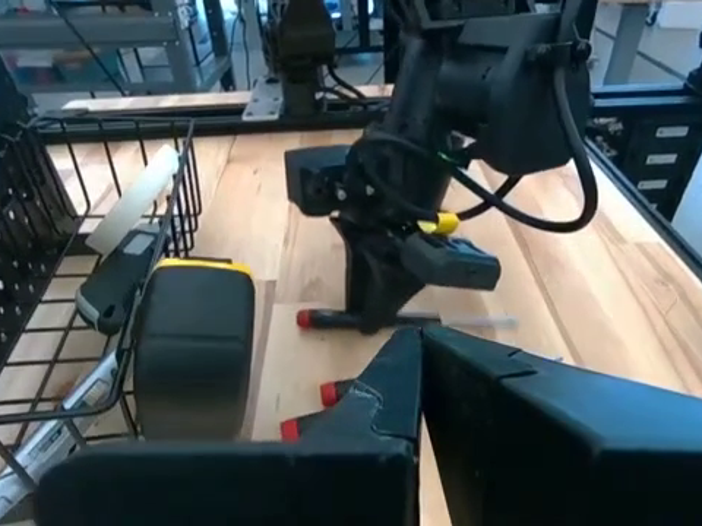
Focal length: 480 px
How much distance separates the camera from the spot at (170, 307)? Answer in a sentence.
The camera is separated from the spot at (170, 307) by 8.3 in.
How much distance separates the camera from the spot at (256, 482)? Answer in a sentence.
The camera is separated from the spot at (256, 482) by 1.4 in.
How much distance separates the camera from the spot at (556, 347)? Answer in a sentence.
The camera is separated from the spot at (556, 347) by 13.3 in.
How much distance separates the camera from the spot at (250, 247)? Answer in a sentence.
The camera is separated from the spot at (250, 247) by 18.2 in.
